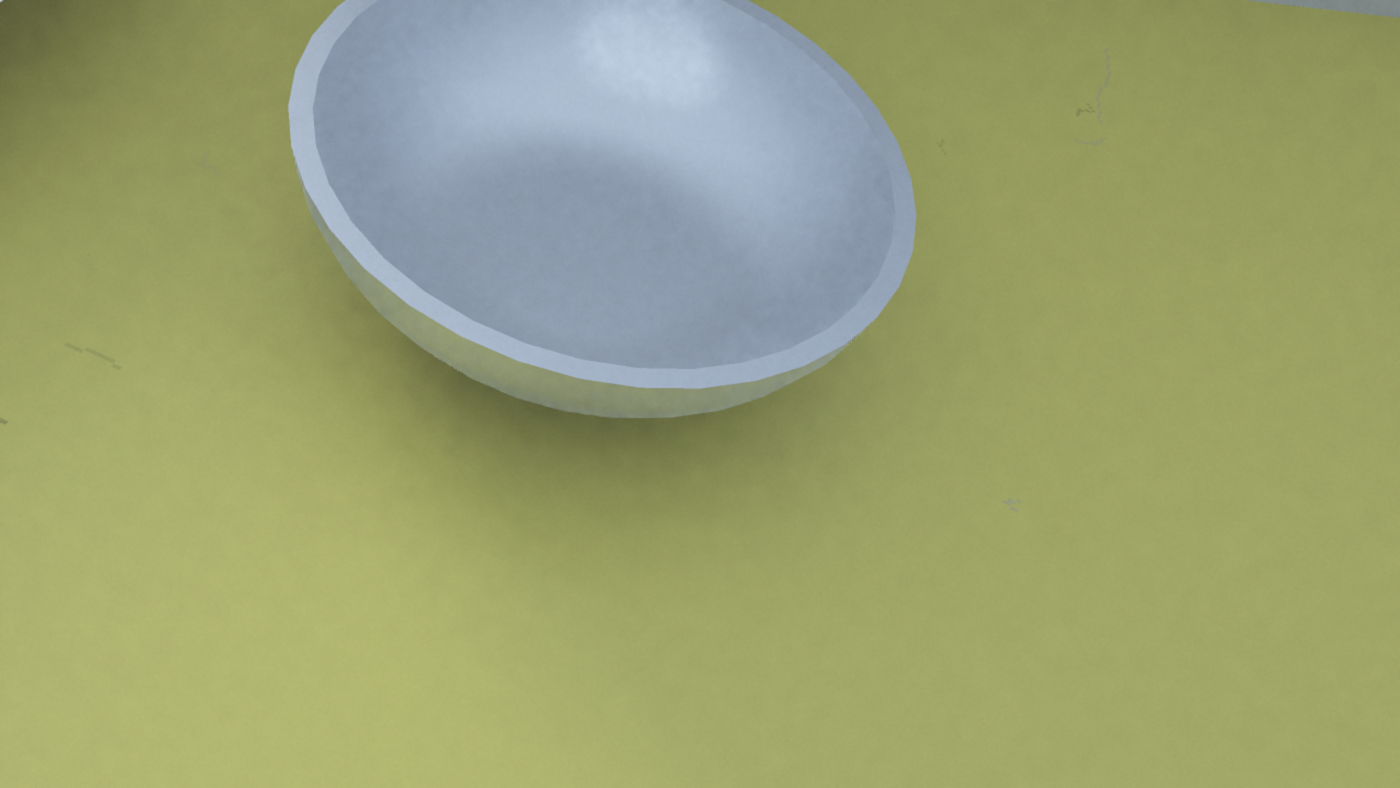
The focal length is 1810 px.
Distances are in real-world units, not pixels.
Straight-line distance, pixel <751, 35> to pixel <94, 639>: 12.6 cm.
Taking depth into account, pixel <513, 291> and the bowl at <602, 194> are 2.5 cm apart.
Weighing the bowl at <602, 194> against pixel <94, 639> for camera distance, the nearer is pixel <94, 639>.
A straight line from pixel <1102, 763> to pixel <382, 425> would be 9.9 cm long.
Pixel <329, 231> lies at a distance from pixel <690, 276> of about 5.8 cm.
Along the camera's viewing axis, pixel <382, 425> is 22.9 cm out.
Of pixel <329, 231> and pixel <690, 276>, nearest the camera position is pixel <329, 231>.
